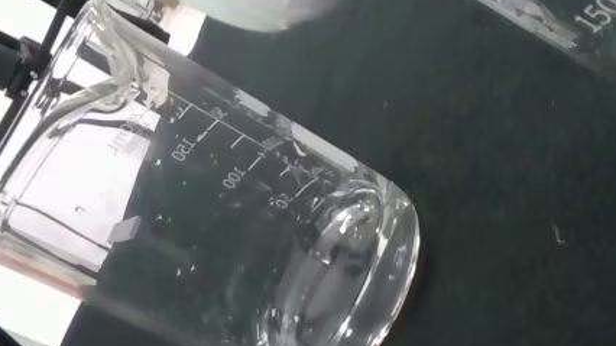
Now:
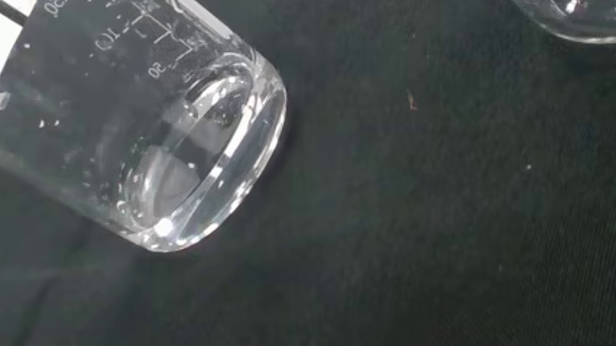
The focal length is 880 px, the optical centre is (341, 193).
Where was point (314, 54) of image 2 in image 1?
[443, 174]
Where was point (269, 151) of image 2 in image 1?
[406, 283]
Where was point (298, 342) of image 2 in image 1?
out of view
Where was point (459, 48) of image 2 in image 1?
[606, 172]
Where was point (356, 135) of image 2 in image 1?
[499, 272]
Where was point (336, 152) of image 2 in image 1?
[478, 291]
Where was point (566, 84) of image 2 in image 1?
out of view
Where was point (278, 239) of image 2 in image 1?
out of view
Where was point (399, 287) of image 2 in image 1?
out of view
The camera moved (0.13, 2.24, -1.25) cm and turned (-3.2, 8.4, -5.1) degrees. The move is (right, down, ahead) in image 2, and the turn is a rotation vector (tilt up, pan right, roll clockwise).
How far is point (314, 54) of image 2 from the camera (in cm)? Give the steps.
Same point in image 1: (443, 174)
Lens distortion: small
Without the rotation = (443, 174) rotated by (3.2, -8.4, 5.1) degrees = (317, 128)
Parallax in y = 128 - 54 = 74 px
Pixels from centre = 128 - 193 = -65 px
Depth = (focal length * move down - pixels from centre * move ahead) / parallax = (880 * 2.24 - (-65) * (-1.25)) / 74 = (1971.2 - 81.25) / 74 = 1889.95 / 74 = 25.5 cm
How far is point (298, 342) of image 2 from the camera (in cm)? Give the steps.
Same point in image 1: out of view, so can't triangulate
Estimated depth ~ 18.3 cm
